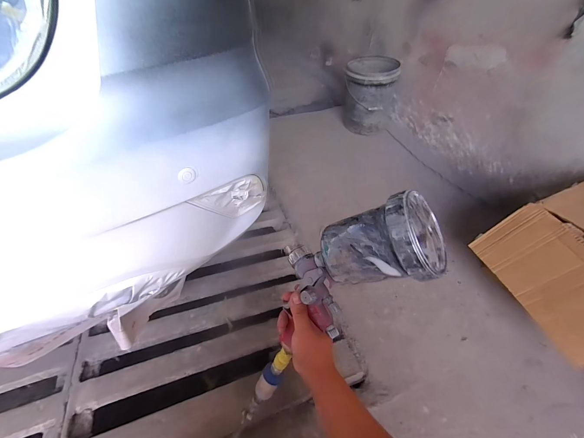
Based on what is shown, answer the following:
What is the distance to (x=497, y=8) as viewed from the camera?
3.608 ft

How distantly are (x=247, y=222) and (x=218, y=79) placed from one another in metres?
0.336

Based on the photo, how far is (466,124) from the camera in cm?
136.0

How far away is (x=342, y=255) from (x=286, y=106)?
262.7 centimetres

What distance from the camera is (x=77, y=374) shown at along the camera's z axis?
713 mm

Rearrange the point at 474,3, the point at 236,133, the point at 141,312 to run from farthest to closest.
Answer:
the point at 474,3 > the point at 141,312 > the point at 236,133

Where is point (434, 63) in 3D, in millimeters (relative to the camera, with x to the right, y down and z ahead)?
(768, -839, 1420)

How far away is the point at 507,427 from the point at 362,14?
8.110 ft

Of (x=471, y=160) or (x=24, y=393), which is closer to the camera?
(x=24, y=393)

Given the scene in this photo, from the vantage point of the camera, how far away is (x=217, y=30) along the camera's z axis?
15.05 inches

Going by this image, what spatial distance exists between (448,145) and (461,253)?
775mm

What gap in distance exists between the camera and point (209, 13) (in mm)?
367

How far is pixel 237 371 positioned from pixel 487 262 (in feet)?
2.940

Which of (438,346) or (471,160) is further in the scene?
(471,160)

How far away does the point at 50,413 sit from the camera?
25.88 inches

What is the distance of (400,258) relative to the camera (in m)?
0.258

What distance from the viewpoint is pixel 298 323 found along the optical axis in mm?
383

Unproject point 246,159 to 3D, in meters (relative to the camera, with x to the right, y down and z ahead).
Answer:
(-0.086, -0.112, 0.495)

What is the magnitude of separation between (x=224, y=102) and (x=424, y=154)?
1566mm

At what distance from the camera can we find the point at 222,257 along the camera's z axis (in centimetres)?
106.6

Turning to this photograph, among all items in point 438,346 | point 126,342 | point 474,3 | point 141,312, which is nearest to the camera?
point 126,342

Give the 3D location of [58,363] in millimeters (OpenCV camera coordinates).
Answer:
(-653, 403, 734)
